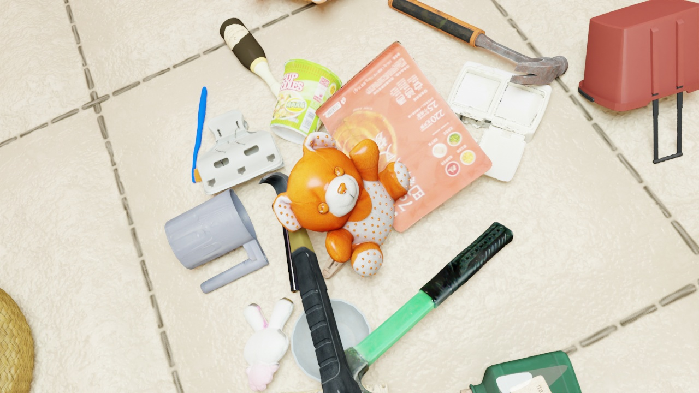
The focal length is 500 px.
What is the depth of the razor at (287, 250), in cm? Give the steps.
Opposite edges: (280, 204), (291, 291)
Actual size across the line of sight ≈ 12.9 cm
Size in the image = √((291 - 280)² + (291 - 204)²) = 88 px
Distance = focal length × actual size / size in the image = 500 × 12.9 / 88 = 73.3 cm
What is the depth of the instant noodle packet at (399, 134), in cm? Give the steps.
Opposite edges: (352, 77), (445, 201)
Actual size across the line of sight ≈ 22.2 cm
Size in the image = √((445 - 352)² + (201 - 77)²) = 155 px
Distance = focal length × actual size / size in the image = 500 × 22.2 / 155 = 71.6 cm
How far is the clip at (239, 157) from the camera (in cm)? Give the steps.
Opposite edges: (194, 179), (277, 147)
Actual size across the line of sight ≈ 14.0 cm
Size in the image = √((277 - 194)² + (179 - 147)²) = 89 px
Distance = focal length × actual size / size in the image = 500 × 14.0 / 89 = 78.7 cm
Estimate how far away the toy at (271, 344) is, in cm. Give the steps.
Opposite edges: (256, 303), (256, 391)
Actual size across the line of sight ≈ 11.7 cm
Size in the image = 391 - 303 = 88 px
Distance = focal length × actual size / size in the image = 500 × 11.7 / 88 = 66.5 cm
